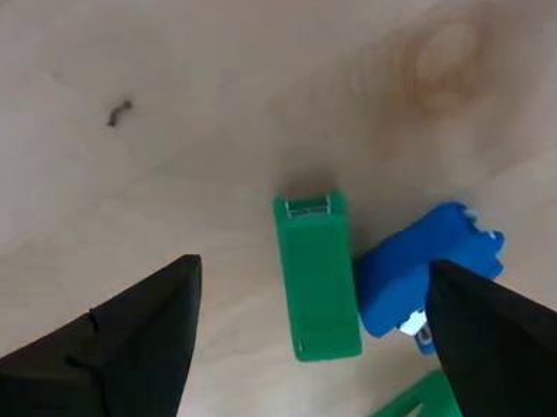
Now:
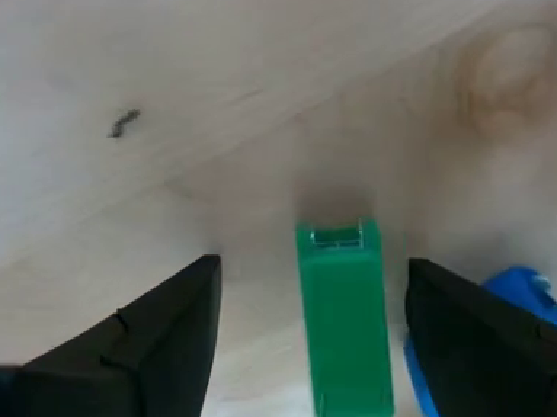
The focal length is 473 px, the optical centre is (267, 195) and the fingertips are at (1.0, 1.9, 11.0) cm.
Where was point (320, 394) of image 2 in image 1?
[299, 339]
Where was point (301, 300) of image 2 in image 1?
[279, 260]
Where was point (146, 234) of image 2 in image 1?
[142, 213]
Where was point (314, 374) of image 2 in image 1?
[295, 318]
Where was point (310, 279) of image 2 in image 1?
[286, 242]
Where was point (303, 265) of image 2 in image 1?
[280, 230]
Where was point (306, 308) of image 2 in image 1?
[284, 266]
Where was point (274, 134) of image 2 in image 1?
[250, 119]
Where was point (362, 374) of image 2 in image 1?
[334, 318]
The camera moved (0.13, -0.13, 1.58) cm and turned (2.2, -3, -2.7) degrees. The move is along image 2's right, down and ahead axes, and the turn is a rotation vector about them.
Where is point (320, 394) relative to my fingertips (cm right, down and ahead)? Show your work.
Match in image 1: (299, 339)
Lens distortion: small
Corrected for the turn = (299, 339) rotated by (-2.2, 3, 2.7) degrees = (317, 362)
Disparity in y = 362 - 394 = -32 px
Pixels from centre = 362 - 195 = 167 px
Depth = (focal length * move down - pixels from centre * move ahead) / disparity = (473 * (-0.13) - 167 * 1.58) / (-32) = (-61.49 - 263.86) / (-32) = -325.35 / (-32) = 10.2 cm
Right of the camera = (x - centre x) * depth / focal length = (320 - 267) * 10.2 / 473 = 1.1 cm
Down from the camera = (y - centre y) * depth / focal length = (394 - 195) * 10.2 / 473 = 4.3 cm
Offset = (right, down, depth) - fingertips = (1.1, 4.3, 10.2) - (1.0, 1.9, 11.0) = (0.1, 2.4, -0.8) cm
Between the fingers? no
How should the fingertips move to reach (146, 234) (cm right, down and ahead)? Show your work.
Match in image 1: (142, 213)
Lens distortion: small
Corrected for the turn = (142, 213) rotated by (-2.2, 3, 2.7) degrees = (167, 226)
Disparity in x = 167 - 146 = 21 px
Pixels from centre = 167 - 267 = -100 px
Depth = (focal length * move right - pixels from centre * move ahead) / disparity = (473 * 0.13 - (-100) * 1.58) / 21 = (61.49 - (-158)) / 21 = 219.49 / 21 = 10.5 cm
Right of the camera = (x - centre x) * depth / focal length = (146 - 267) * 10.5 / 473 = -2.7 cm
Down from the camera = (y - centre y) * depth / focal length = (234 - 195) * 10.5 / 473 = 0.9 cm
Offset = (right, down, depth) - fingertips = (-2.7, 0.9, 10.5) - (1.0, 1.9, 11.0) = (-3.7, -1.0, -0.5) cm
Between the fingers? maybe
